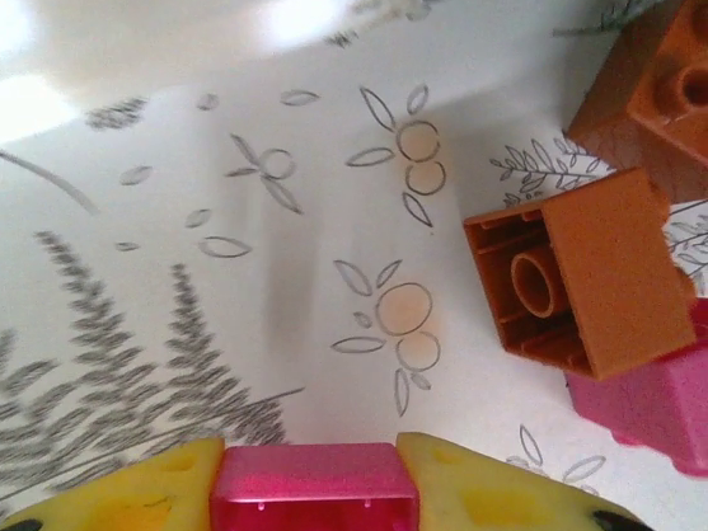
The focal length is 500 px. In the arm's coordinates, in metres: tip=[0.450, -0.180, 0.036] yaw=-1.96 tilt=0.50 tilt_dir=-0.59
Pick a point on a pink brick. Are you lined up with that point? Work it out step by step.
Pink brick: pixel (314, 490)
Spot straight below the gripper: (315, 462)
Error right in the picture ≈ -0.002 m
Error up in the picture ≈ 0.001 m
Picture right, in the arm's axes = (cos(yaw), sin(yaw)) = (cos(-1.96), sin(-1.96)) = (-0.379, -0.925)
Picture up, in the arm's axes = (-sin(yaw), cos(yaw)) = (0.925, -0.379)
Move = error right · picture right + error up · picture up = -0.002 · (-0.379, -0.925) + 0.001 · (0.925, -0.379) = (0.002, 0.001) m
Goal = tip + move = (0.450, -0.180) + (0.002, 0.001) = (0.452, -0.179) m
Length of the move = √(0.002² + 0.001²) = 0.002 m
Lined up (within 0.02 m)? 0.002 < 0.02, so yes
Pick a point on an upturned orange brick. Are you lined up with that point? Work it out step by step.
Upturned orange brick: pixel (581, 282)
Spot straight below the gripper: (315, 462)
Error right in the picture ≈ 0.043 m
Error up in the picture ≈ 0.033 m
Picture right, in the arm's axes = (cos(yaw), sin(yaw)) = (cos(-1.96), sin(-1.96)) = (-0.379, -0.925)
Picture up, in the arm's axes = (-sin(yaw), cos(yaw)) = (0.925, -0.379)
Move = error right · picture right + error up · picture up = 0.043 · (-0.379, -0.925) + 0.033 · (0.925, -0.379) = (0.014, -0.052) m
Goal = tip + move = (0.450, -0.180) + (0.014, -0.052) = (0.464, -0.232) m
Length of the move = √(0.014² + (-0.052)²) = 0.054 m
Lined up (within 0.02 m)? 0.054 ≥ 0.02, so no
